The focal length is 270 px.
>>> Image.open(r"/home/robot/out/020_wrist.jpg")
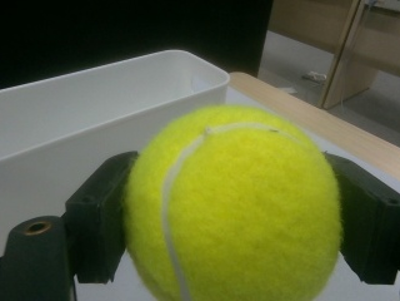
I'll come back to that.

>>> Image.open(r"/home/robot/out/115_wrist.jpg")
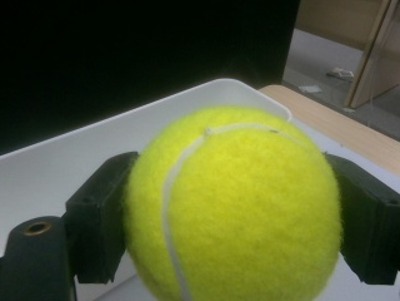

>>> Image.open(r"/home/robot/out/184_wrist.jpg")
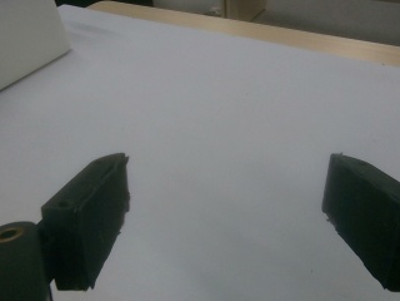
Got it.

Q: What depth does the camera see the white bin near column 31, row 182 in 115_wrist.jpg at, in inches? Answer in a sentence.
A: The distance from the camera to the white bin near column 31, row 182 in 115_wrist.jpg is 8.5 inches.
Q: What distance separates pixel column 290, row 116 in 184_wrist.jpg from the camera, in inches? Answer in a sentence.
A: From the look of it, pixel column 290, row 116 in 184_wrist.jpg is 10.8 inches from the camera.
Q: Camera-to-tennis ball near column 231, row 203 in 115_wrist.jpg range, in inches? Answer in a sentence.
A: In camera coordinates, the tennis ball near column 231, row 203 in 115_wrist.jpg has a depth of 2.2 inches.
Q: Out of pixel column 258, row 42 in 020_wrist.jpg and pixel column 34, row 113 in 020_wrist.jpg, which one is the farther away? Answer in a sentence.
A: For pixel column 258, row 42 in 020_wrist.jpg versus pixel column 34, row 113 in 020_wrist.jpg, the deeper object is pixel column 258, row 42 in 020_wrist.jpg.
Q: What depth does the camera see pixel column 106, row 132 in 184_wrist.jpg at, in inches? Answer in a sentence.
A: Looking through the camera, pixel column 106, row 132 in 184_wrist.jpg is about 11.1 inches away.
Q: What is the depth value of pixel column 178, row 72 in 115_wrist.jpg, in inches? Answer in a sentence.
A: The distance between the lens and pixel column 178, row 72 in 115_wrist.jpg is 52.0 inches.
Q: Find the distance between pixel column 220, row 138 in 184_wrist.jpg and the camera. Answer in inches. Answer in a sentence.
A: In camera coordinates, pixel column 220, row 138 in 184_wrist.jpg has a depth of 10.3 inches.
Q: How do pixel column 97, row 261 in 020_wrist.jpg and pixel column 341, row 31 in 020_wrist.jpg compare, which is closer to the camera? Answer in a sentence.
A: Looking at pixel column 97, row 261 in 020_wrist.jpg and pixel column 341, row 31 in 020_wrist.jpg, the camera sits closer to pixel column 97, row 261 in 020_wrist.jpg.
